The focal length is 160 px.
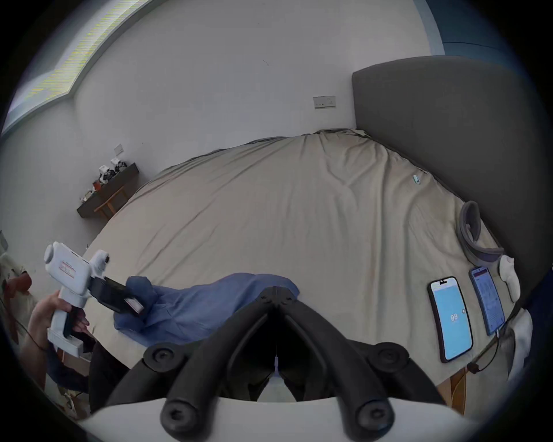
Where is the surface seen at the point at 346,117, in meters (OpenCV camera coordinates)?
(0.583, -0.862, 1.097)

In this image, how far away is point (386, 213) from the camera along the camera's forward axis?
36.6 centimetres

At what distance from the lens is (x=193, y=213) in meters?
0.56

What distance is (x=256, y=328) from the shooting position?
6.8cm

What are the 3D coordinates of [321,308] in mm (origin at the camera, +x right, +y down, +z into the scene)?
(74, 144, 241)

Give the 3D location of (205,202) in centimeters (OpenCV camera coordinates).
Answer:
(-28.0, -7.6, 60.4)

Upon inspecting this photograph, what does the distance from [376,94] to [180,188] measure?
127.4cm

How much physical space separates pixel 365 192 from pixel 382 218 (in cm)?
12.9

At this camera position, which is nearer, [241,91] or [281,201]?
[281,201]

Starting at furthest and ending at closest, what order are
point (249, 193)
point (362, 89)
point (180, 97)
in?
point (180, 97), point (362, 89), point (249, 193)

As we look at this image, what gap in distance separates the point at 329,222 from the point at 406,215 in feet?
0.70

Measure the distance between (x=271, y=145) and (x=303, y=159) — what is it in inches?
16.92

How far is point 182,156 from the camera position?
52.51 inches

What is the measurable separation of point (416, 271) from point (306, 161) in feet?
2.05

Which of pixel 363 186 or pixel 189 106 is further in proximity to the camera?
pixel 189 106

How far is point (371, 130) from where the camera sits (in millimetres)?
873

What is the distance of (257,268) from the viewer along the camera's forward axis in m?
0.33

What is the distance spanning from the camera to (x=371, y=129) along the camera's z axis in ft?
2.86

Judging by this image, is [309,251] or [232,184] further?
[232,184]

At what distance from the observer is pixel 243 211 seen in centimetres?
49.9

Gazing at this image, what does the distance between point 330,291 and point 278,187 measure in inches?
15.98

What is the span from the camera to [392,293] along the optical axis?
222 mm

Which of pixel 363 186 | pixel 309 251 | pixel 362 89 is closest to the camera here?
pixel 309 251
